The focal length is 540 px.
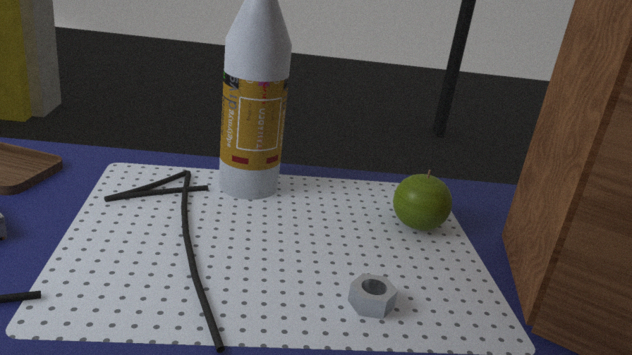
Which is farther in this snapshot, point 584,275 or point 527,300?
point 527,300

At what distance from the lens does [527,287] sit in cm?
52.8

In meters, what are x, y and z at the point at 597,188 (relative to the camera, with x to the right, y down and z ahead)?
(0.223, 0.009, 0.431)

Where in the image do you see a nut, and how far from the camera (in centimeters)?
(369,301), 48.8 centimeters

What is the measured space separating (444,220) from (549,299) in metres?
0.172

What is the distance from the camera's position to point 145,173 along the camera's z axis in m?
0.698

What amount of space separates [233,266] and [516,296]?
28.9 centimetres

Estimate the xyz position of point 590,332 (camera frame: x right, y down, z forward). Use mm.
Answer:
(237, 133, 468)

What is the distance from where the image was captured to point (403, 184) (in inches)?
25.10

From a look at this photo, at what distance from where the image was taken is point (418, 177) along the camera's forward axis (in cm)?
63.6

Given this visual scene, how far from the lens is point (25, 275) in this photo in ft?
1.611

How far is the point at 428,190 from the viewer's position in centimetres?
61.7

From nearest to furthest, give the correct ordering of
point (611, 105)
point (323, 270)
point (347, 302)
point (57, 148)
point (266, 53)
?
1. point (611, 105)
2. point (347, 302)
3. point (323, 270)
4. point (266, 53)
5. point (57, 148)

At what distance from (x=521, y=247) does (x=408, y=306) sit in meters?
0.149

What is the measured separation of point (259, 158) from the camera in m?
0.647

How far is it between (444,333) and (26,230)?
0.425 metres

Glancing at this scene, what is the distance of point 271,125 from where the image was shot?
635mm
